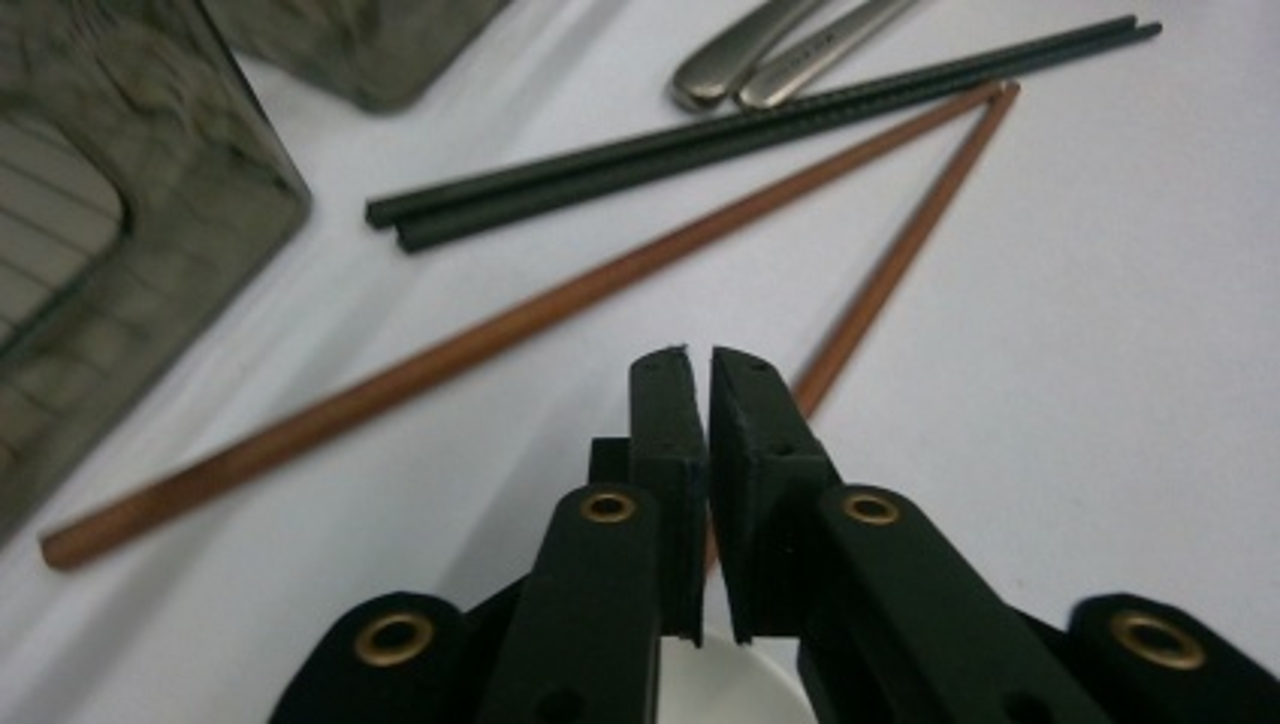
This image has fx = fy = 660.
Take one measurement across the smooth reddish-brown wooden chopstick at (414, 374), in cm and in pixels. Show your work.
True span ≈ 25.4 cm
Edges: (45, 559), (995, 84)
Span in the image = √((995 − 45)² + (559 − 84)²) = 1062 px
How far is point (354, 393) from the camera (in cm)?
13.6
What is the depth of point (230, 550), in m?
0.123
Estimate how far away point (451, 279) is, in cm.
15.2
